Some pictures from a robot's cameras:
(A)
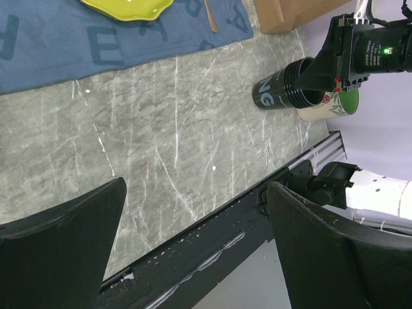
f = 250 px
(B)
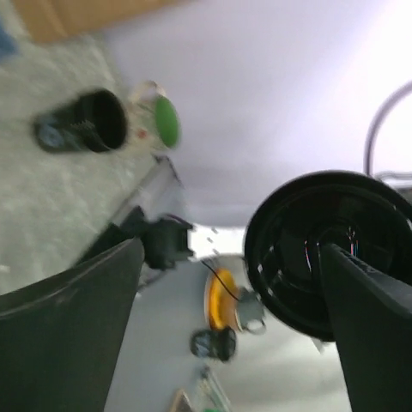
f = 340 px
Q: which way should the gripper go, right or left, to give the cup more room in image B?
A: right
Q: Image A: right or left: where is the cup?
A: right
